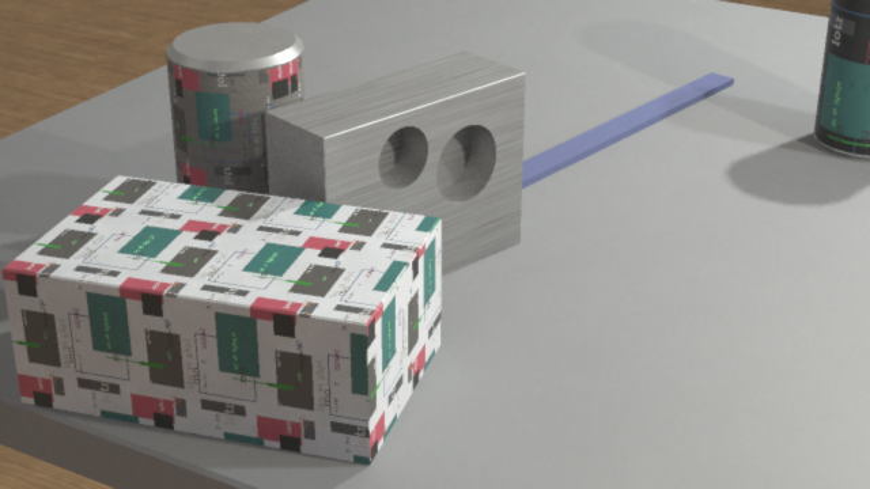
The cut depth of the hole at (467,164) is 0.019 meters.
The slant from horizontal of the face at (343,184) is 90°.
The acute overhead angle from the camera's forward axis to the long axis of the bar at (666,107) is 41°.
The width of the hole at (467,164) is 0.043 meters.
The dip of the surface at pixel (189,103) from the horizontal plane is 90°.
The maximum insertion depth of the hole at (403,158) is 0.019 meters.
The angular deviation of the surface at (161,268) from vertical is 90°.
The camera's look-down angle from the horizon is 27°.
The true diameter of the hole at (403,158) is 0.033 meters.
